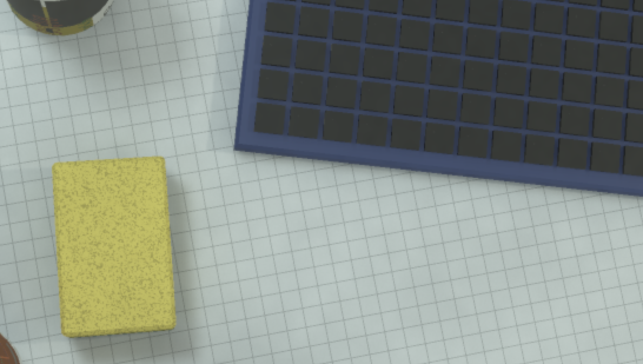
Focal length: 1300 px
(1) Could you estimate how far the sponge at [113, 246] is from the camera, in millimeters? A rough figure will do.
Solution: 674 mm
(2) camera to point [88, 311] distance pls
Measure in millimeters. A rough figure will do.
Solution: 668 mm
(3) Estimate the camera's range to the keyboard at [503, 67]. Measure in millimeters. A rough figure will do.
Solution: 733 mm
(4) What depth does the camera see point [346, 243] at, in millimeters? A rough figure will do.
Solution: 726 mm
